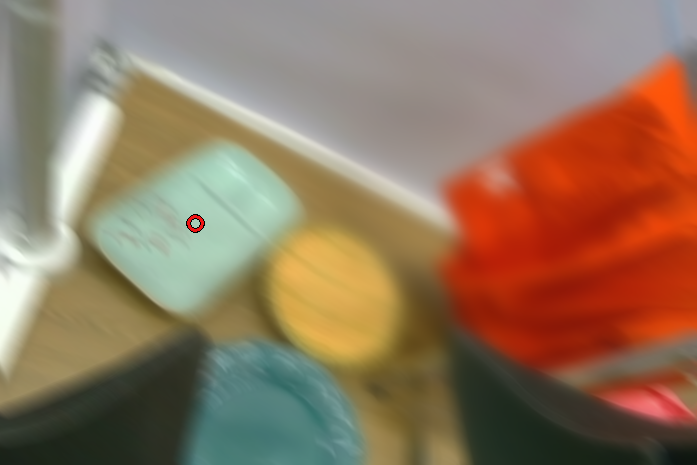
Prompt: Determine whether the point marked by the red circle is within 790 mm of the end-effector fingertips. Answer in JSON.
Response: {"answer": true}

